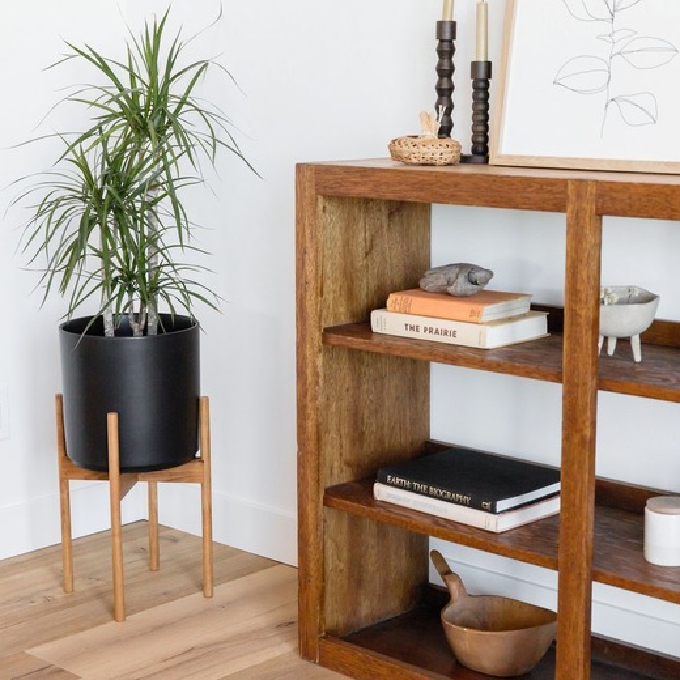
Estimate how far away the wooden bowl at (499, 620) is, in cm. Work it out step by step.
Endpoints: (430, 559), (556, 626)
Actual size ≈ 26.4 cm
Size in pixels = √((556 - 430)² + (626 - 559)²) = 143 px
Focal length ≈ 1190 px
Distance = focal length · actual size / size in pixels = 1190 · 26.4 / 143 = 219.7 cm
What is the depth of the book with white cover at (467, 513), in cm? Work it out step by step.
Endpoints: (374, 499), (559, 512)
Actual size ≈ 32.9 cm
Size in pixels = √((559 - 374)² + (512 - 499)²) = 185 px
Distance = focal length · actual size / size in pixels = 1190 · 32.9 / 185 = 211.6 cm
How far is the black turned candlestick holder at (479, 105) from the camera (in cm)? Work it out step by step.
Endpoints: (481, 60), (479, 162)
Actual size ≈ 18.8 cm
Size in pixels = √((481 - 479)² + (162 - 60)²) = 102 px
Distance = focal length · actual size / size in pixels = 1190 · 18.8 / 102 = 219.3 cm
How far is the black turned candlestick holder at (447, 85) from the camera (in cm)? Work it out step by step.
Endpoints: (446, 20), (444, 137)
Actual size ≈ 21.9 cm
Size in pixels = √((446 - 444)² + (137 - 20)²) = 117 px
Distance = focal length · actual size / size in pixels = 1190 · 21.9 / 117 = 222.7 cm
